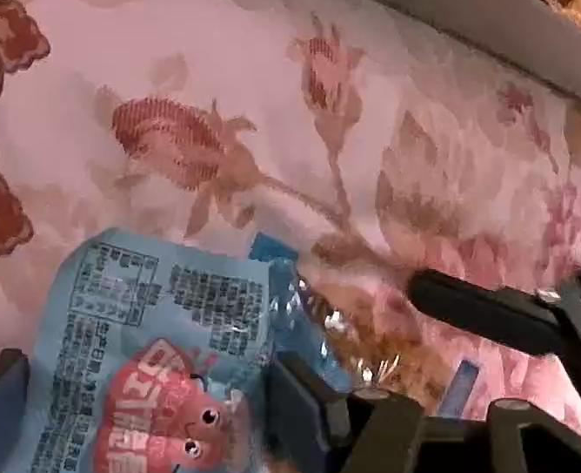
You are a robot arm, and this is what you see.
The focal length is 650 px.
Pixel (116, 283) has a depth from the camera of 14.9 cm.
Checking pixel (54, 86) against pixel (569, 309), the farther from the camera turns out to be pixel (569, 309).
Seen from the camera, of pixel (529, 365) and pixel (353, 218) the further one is pixel (529, 365).
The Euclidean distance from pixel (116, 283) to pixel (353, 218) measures 9.1 cm.
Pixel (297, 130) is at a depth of 20.2 cm.
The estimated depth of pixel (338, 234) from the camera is 21.0 cm.
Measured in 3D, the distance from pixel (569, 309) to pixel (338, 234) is 8.3 cm.
